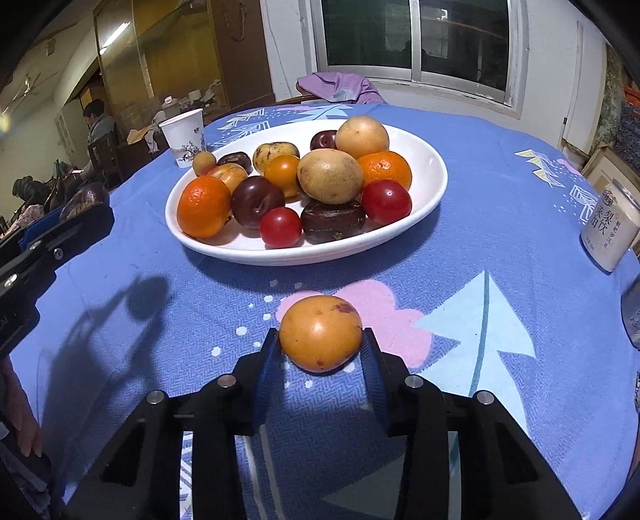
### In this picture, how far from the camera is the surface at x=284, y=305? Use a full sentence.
In this image, the depth of the surface at x=284, y=305 is roughly 14.8 centimetres.

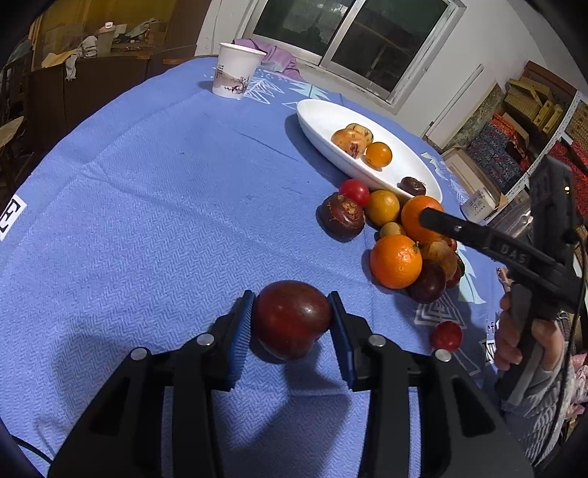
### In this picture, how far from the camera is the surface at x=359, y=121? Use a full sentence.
In this image, the depth of the surface at x=359, y=121 is roughly 37.2 centimetres.

